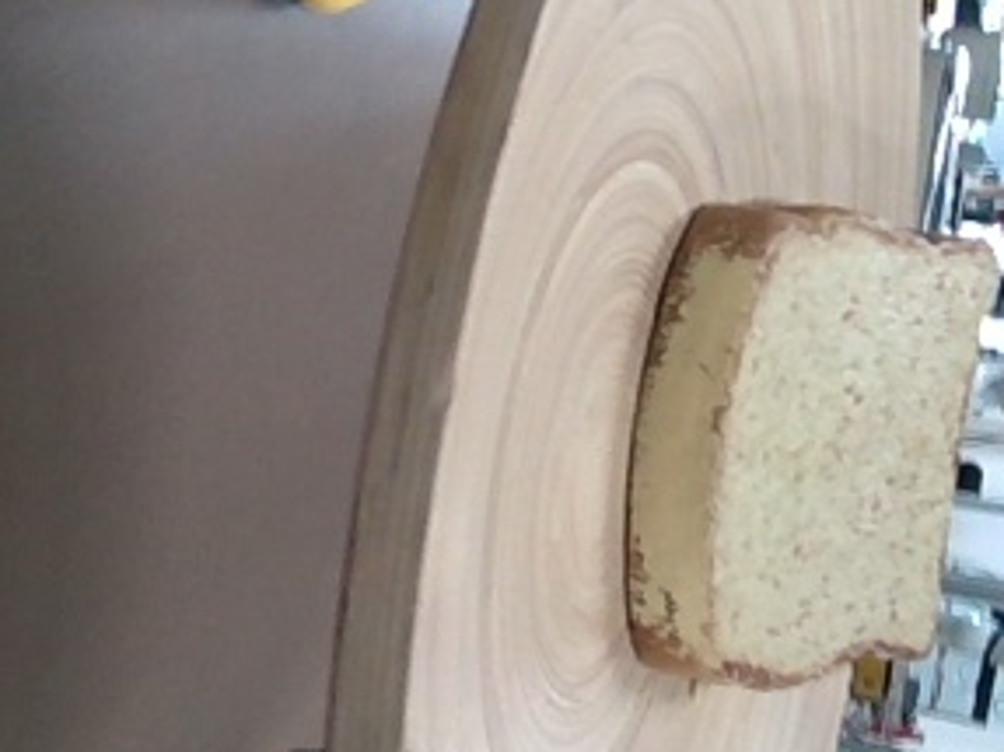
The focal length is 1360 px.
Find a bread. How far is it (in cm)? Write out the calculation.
Position in the image: (813, 355)
Endpoints: (754, 684), (841, 213)
Span in pixels = sqrt((841 - 754)^2 + (684 - 213)^2) = 479 px
Physical span: about 8.7 cm
Depth = focal length * physical span / span in pixels = 1360 * 8.7 / 479 = 24.7 cm
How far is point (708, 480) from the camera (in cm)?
23.0
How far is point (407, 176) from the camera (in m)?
0.524
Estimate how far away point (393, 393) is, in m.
0.115
